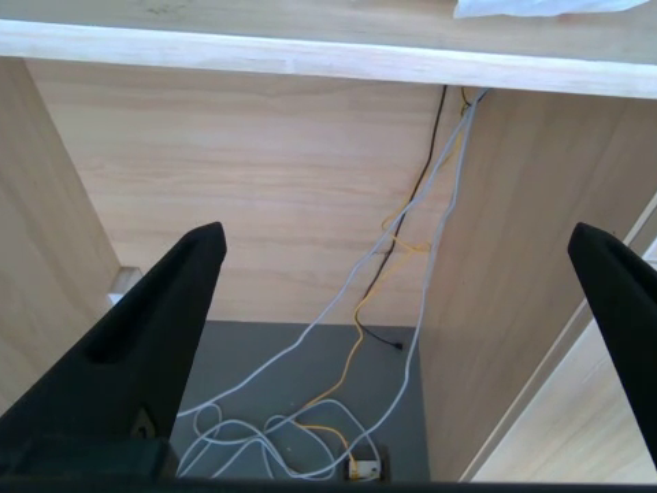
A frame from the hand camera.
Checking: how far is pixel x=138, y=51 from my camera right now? 25.7 centimeters
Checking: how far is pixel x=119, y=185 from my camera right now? 93.7 centimeters
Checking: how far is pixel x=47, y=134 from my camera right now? 83.2 centimeters
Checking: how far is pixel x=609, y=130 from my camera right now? 37.3 centimeters
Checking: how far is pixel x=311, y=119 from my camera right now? 79.5 centimeters
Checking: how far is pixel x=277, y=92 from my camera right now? 76.7 centimeters
